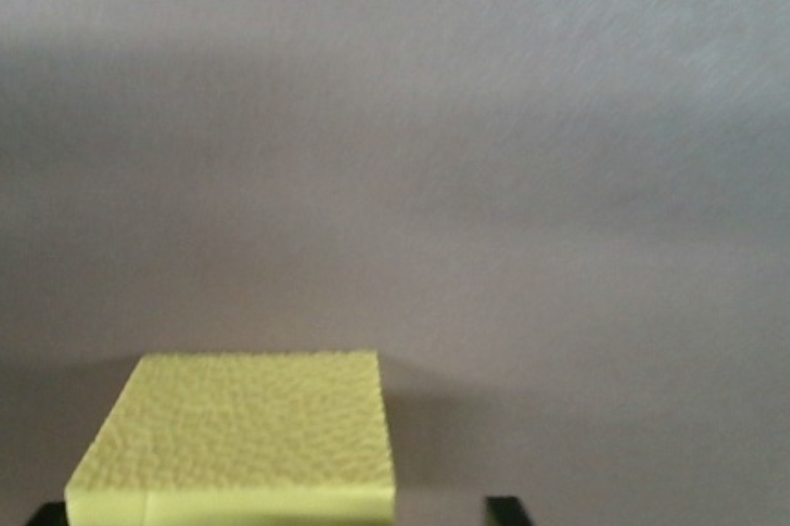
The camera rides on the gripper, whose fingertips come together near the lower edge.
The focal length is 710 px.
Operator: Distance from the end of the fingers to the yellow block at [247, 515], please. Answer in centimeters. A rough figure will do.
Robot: 4 cm
